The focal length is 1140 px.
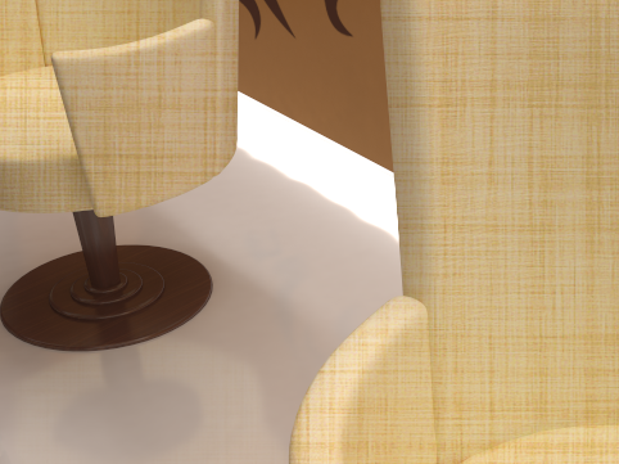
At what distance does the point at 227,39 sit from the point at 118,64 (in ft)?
0.91

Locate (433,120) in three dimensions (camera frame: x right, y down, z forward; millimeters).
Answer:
(129, -116, 1191)

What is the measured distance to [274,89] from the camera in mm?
3394

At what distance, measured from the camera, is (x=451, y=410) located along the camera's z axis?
1.31 meters

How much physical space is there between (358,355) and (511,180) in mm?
269

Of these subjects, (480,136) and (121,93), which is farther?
(121,93)

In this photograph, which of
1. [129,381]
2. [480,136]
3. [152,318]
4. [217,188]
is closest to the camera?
[480,136]

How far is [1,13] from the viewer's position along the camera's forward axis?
266cm

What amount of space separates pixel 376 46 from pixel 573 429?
5.49ft

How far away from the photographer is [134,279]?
8.85ft

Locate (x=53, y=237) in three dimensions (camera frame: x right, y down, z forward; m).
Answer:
(-0.65, 0.02, 2.99)

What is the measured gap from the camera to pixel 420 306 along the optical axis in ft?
4.10

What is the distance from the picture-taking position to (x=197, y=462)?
6.93 feet

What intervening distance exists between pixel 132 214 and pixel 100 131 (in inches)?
36.7

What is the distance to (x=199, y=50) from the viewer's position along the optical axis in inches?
87.7

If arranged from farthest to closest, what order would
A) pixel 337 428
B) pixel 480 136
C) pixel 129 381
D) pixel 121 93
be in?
pixel 129 381, pixel 121 93, pixel 480 136, pixel 337 428

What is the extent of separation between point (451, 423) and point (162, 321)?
1333mm

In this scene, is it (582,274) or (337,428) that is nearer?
(337,428)

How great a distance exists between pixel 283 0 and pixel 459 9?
81.8 inches

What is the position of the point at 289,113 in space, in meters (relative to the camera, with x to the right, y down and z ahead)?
(-0.05, -0.34, 3.36)

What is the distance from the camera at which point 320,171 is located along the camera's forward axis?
326cm

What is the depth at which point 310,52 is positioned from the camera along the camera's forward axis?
3.16m

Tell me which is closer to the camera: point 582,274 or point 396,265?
point 582,274
